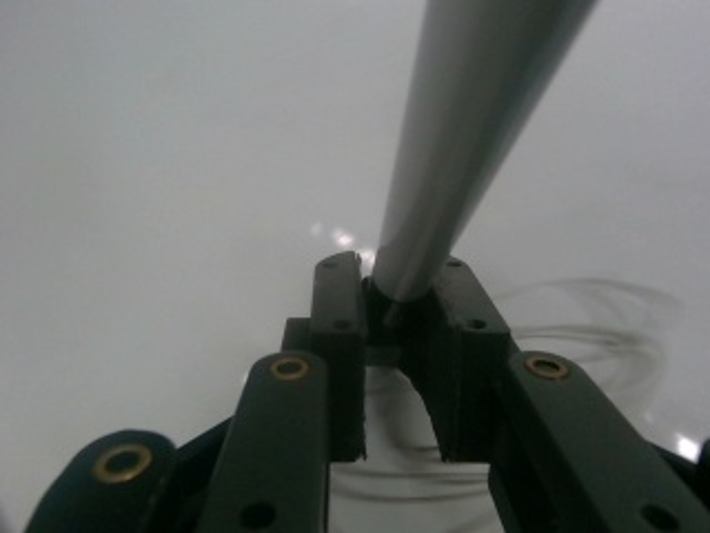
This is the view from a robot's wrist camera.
**Question:** Quick one: depth of the spot at pixel [404, 312]?
**Answer:** 0.099 m

**Question:** Quick one: depth of the spot at pixel [258, 378]?
**Answer:** 0.070 m

**Question:** Quick one: depth of the spot at pixel [140, 209]?
**Answer:** 0.170 m

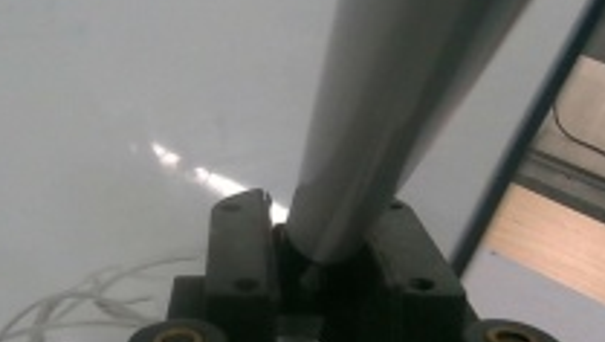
**Question:** Quick one: depth of the spot at pixel [577, 44]?
**Answer:** 0.130 m

**Question:** Quick one: depth of the spot at pixel [371, 291]?
**Answer:** 0.087 m

**Question:** Quick one: depth of the spot at pixel [597, 140]?
**Answer:** 1.785 m

